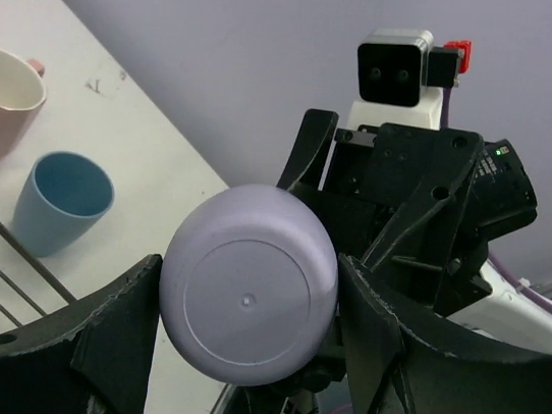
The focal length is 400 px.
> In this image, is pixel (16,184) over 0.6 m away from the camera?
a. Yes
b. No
b.
